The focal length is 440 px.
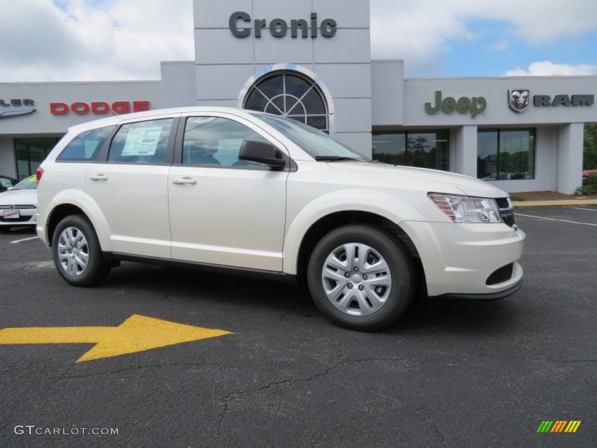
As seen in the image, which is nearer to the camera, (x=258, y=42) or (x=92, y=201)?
(x=92, y=201)

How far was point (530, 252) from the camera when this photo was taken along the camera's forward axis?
22.6 ft

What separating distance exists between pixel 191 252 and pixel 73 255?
1.58 meters

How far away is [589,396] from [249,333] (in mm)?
2162

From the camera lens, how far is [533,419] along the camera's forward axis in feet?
7.11

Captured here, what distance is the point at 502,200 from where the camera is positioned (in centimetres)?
337

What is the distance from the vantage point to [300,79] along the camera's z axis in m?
17.0

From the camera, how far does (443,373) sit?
8.75ft

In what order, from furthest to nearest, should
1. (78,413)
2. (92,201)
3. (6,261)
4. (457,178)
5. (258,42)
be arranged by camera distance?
(258,42) → (6,261) → (92,201) → (457,178) → (78,413)

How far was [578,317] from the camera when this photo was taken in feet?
12.0

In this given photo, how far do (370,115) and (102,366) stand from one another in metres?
15.9

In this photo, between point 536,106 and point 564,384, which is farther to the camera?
point 536,106

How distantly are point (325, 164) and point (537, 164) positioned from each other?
22033 millimetres

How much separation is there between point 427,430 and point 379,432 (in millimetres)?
230

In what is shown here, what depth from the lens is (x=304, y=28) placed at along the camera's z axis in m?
16.8

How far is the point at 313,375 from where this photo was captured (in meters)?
2.64

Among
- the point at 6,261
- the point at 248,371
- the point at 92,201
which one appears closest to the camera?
the point at 248,371

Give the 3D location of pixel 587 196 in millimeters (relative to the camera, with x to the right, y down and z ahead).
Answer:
(13370, -1279, 20297)

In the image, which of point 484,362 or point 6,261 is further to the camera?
point 6,261

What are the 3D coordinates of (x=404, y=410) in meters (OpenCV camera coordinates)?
(0.55, 0.96, 2.26)

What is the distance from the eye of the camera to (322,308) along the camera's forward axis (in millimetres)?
3414

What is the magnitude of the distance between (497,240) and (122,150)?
357 cm

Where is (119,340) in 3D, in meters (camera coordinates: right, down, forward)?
(-1.31, 0.85, 3.22)
